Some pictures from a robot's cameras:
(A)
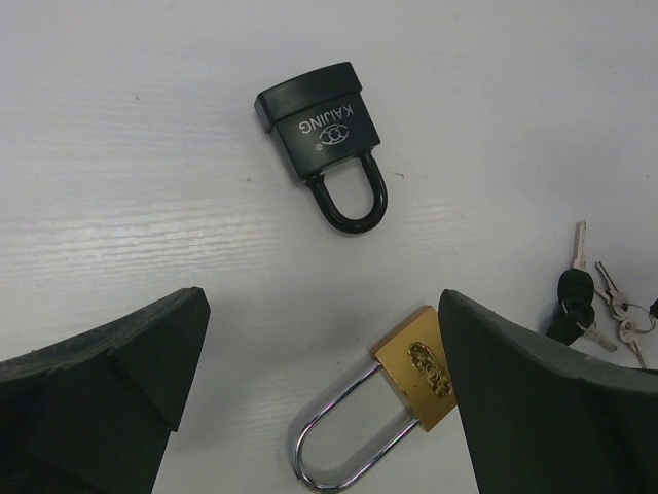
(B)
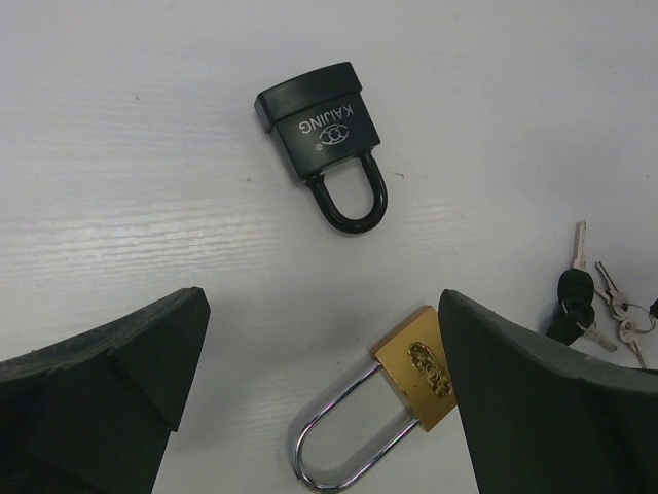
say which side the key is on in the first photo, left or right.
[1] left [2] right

2

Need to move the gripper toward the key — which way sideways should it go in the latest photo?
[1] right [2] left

1

